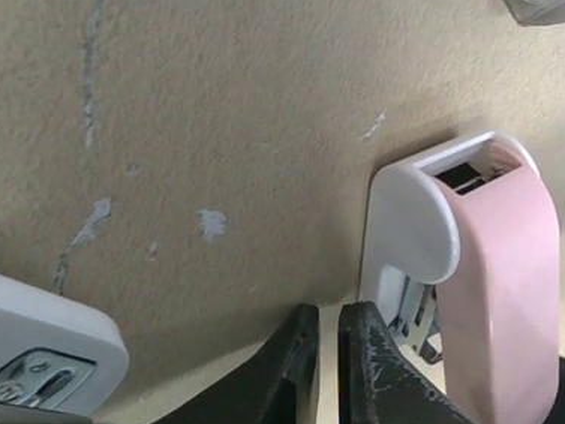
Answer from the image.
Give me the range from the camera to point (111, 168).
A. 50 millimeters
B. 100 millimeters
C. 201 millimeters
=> B
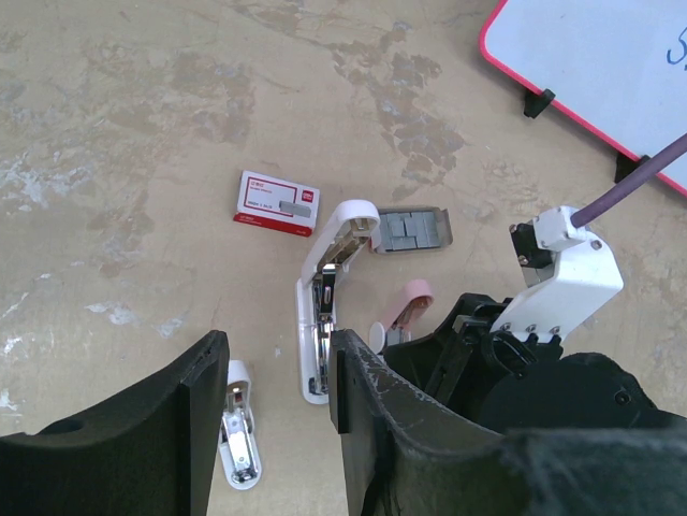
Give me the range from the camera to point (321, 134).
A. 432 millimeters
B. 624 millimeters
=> A
